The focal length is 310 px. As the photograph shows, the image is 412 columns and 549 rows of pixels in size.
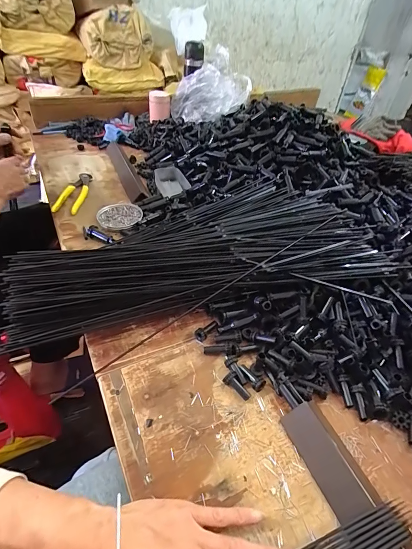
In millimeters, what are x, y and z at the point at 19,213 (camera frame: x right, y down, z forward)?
(-486, -159, 812)

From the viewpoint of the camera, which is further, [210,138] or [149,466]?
[210,138]

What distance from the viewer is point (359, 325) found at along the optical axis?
436 mm

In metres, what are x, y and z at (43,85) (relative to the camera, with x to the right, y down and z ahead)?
(-0.891, -1.041, 1.710)

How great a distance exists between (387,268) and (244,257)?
0.729ft

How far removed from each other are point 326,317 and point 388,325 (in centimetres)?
8.5

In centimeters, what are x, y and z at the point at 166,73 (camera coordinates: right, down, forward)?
(-24.3, -125.1, 193.7)

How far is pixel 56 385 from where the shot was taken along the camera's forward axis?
0.949 meters

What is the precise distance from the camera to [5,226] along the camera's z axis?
2.585 ft

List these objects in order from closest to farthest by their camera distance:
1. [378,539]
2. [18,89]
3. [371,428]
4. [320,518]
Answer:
[378,539] → [320,518] → [371,428] → [18,89]

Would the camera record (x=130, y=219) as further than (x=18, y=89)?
No

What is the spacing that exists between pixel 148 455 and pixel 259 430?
12.7 cm

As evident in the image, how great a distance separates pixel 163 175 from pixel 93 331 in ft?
1.511

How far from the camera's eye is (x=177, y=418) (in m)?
0.362

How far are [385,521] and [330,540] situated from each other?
5.3cm

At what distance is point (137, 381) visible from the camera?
392 mm

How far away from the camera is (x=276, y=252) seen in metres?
0.471

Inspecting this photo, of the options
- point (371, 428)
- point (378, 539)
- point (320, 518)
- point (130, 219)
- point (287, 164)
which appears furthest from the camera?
point (287, 164)

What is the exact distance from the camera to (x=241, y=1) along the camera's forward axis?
214.9 centimetres

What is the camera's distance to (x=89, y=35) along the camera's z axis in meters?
1.598

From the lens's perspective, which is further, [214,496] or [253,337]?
[253,337]

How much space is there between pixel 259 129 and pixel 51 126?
640mm

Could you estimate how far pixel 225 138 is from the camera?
0.759 m
